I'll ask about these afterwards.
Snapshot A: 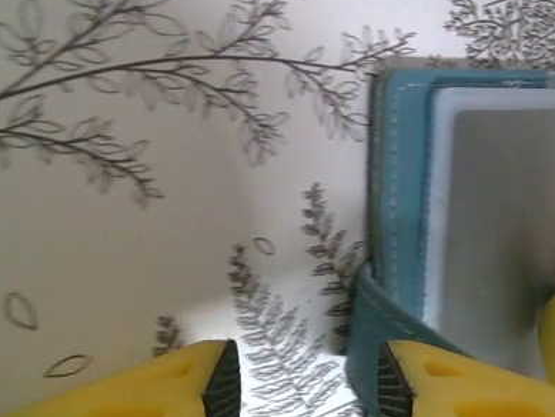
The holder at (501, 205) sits 136 millimetres from the camera.
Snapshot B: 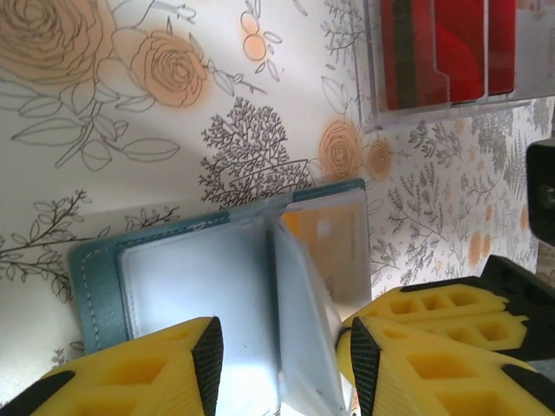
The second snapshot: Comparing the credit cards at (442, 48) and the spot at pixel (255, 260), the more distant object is the credit cards at (442, 48).
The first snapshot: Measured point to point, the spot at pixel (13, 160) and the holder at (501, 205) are 109 millimetres apart.
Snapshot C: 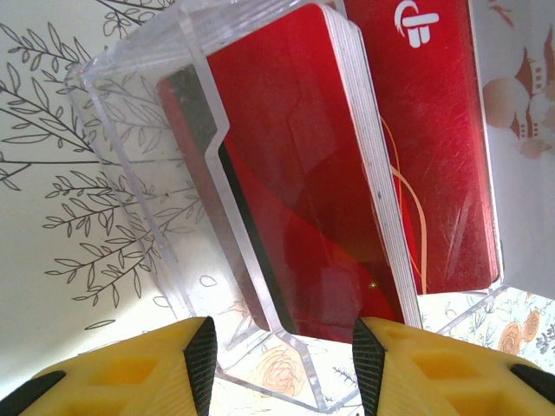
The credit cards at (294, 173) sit 79 millimetres from the camera.
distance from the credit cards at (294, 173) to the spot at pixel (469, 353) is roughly 53 millimetres
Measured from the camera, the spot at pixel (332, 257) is 87 millimetres away.
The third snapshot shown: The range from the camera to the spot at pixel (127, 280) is 102 millimetres.
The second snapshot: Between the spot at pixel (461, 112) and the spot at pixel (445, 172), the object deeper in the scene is the spot at pixel (445, 172).
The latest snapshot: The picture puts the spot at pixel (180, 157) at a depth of 106 millimetres.
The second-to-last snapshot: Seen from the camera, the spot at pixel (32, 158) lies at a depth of 98 millimetres.
